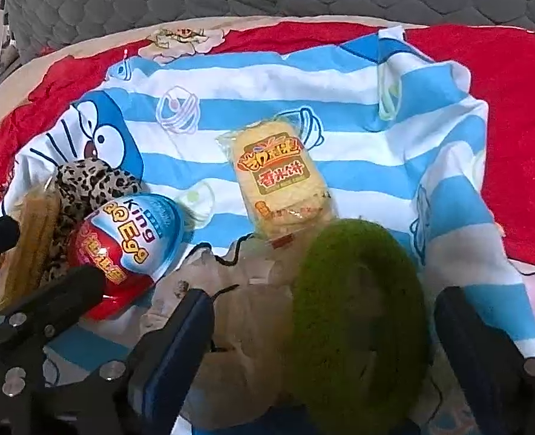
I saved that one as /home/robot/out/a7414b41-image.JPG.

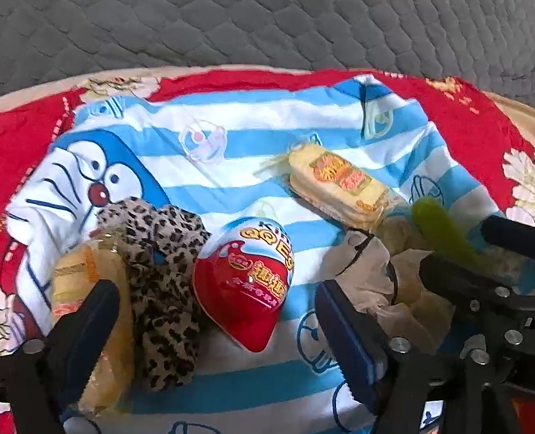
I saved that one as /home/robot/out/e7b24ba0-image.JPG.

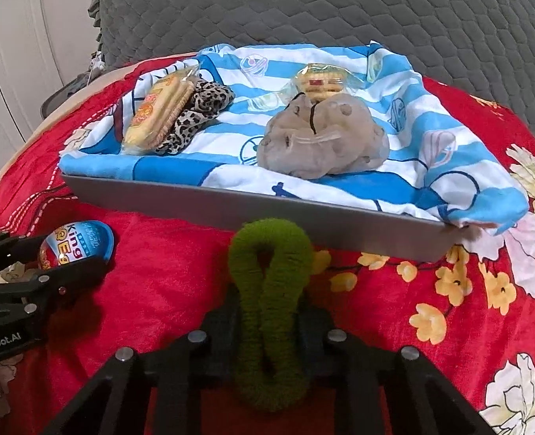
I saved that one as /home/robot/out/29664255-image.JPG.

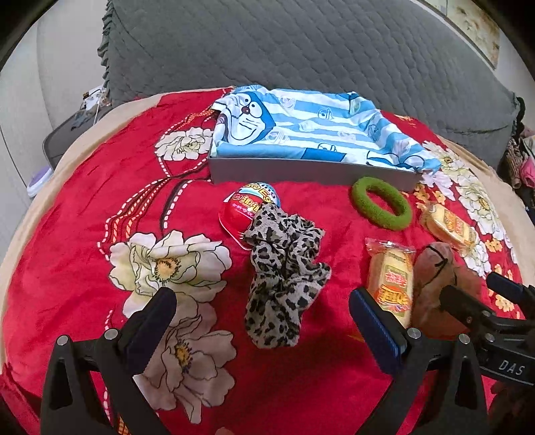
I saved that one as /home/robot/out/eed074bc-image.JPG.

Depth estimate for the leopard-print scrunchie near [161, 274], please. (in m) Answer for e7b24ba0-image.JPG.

approx. 0.151 m

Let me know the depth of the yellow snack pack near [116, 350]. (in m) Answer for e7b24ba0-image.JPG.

approx. 0.111 m

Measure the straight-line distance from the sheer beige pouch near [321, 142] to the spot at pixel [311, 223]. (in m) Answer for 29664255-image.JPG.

approx. 0.054 m

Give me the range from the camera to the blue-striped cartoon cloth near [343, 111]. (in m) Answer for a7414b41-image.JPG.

approx. 0.217 m

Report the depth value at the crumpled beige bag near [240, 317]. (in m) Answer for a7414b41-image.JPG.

approx. 0.132 m

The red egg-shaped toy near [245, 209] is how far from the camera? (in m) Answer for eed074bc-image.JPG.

approx. 0.180 m

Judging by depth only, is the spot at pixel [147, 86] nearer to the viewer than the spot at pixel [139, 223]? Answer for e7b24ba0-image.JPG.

nope

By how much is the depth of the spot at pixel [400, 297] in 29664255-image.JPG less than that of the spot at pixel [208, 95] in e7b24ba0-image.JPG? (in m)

0.113 m

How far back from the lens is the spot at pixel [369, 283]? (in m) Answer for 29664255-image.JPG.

approx. 0.118 m

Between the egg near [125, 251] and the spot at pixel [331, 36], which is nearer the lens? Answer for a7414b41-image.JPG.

the egg near [125, 251]

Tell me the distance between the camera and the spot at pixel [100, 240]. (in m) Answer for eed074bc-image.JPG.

approx. 0.166 m

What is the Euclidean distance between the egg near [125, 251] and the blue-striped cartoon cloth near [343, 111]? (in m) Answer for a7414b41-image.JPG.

approx. 0.148 m

